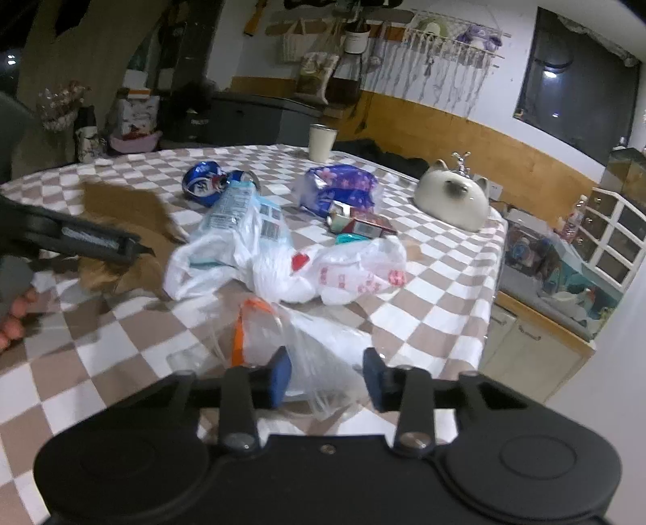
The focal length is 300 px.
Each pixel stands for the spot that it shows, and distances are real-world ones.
The vector from the spot at pixel (x=263, y=250) to the spot at pixel (x=139, y=496) has a length of 21.3 centimeters.
The vector from the spot at pixel (x=76, y=301) to the spot at pixel (x=418, y=479) has a length of 25.6 centimeters.
The vector from the spot at pixel (x=95, y=150) to the spot at pixel (x=550, y=250) has a length of 266.3 centimeters.
Between the spot at pixel (x=95, y=150) and the spot at pixel (x=418, y=479), the lens is nearest to the spot at pixel (x=418, y=479).
Measured from the camera, the spot at pixel (x=550, y=250) is 97.5 centimeters away.
Comparing the spot at pixel (x=76, y=301) and the spot at pixel (x=139, y=496), the smaller distance from the camera belongs to the spot at pixel (x=139, y=496).
Seen from the camera, the spot at pixel (x=263, y=250) lies at a depth of 23.6 centimeters.
In camera coordinates, the spot at pixel (x=458, y=86) has a depth of 126.5 centimeters.
